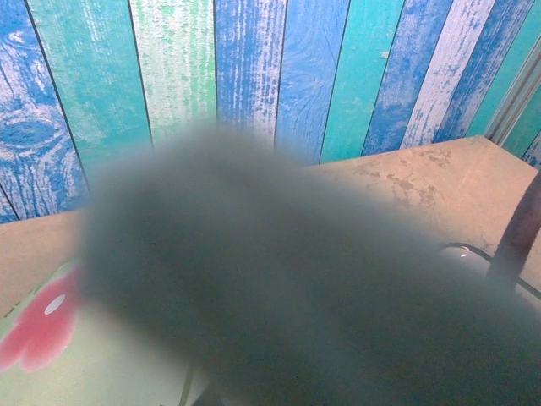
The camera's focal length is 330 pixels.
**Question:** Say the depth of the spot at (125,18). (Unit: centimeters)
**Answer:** 36.2

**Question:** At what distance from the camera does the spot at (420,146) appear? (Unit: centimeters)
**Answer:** 66.9

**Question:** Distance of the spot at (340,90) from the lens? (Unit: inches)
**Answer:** 21.0

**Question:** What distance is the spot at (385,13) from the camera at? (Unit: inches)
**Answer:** 18.9

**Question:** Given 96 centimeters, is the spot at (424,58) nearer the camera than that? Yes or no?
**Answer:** yes

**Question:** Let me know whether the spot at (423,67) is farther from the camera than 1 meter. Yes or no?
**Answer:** no

